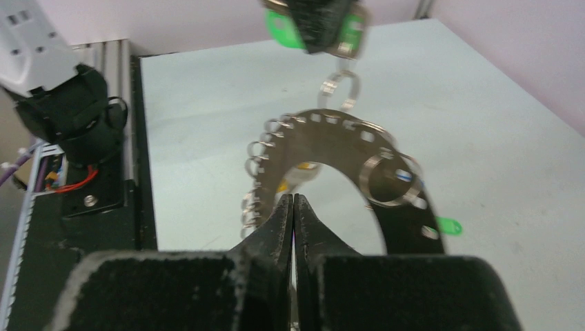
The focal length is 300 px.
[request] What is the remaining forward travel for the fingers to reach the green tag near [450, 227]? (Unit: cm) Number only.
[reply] 10.4
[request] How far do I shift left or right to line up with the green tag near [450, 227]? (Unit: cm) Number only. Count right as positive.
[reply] 20.5
